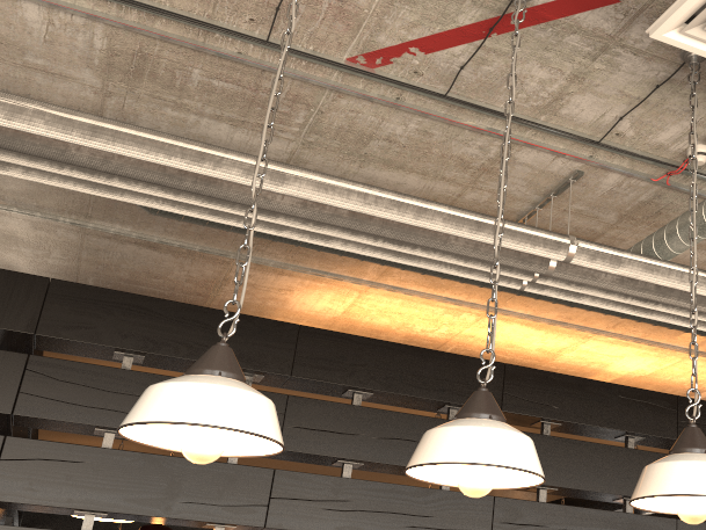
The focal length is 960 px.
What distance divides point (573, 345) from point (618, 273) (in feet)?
7.81

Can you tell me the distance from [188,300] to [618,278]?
3108 mm

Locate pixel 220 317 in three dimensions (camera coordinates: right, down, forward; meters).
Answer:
(-0.66, 0.27, 5.34)

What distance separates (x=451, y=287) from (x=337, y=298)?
78 centimetres

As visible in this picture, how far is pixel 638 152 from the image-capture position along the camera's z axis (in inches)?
151

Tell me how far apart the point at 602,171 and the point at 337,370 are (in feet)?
6.60

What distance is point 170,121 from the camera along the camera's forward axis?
13.9ft

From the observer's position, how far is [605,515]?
18.2 ft

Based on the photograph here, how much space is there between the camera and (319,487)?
518 cm

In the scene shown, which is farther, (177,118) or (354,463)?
(354,463)

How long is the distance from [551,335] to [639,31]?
11.1 feet

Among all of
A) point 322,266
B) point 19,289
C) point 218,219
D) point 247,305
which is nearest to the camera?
point 218,219

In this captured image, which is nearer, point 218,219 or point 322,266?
point 218,219

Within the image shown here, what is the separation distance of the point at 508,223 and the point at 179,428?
1.86 metres

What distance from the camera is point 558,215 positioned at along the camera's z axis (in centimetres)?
453

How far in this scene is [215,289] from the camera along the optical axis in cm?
617

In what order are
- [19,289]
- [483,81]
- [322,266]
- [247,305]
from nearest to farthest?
[483,81], [19,289], [322,266], [247,305]

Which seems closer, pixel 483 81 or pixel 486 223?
pixel 483 81

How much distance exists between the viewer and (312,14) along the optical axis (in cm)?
336

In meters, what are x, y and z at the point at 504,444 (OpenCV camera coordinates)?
(0.37, 0.44, 2.36)

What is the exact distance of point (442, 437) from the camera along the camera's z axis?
2399mm

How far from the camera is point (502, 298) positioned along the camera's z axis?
5.70m

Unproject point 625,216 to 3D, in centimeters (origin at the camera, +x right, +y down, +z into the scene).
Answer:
(128, -23, 443)
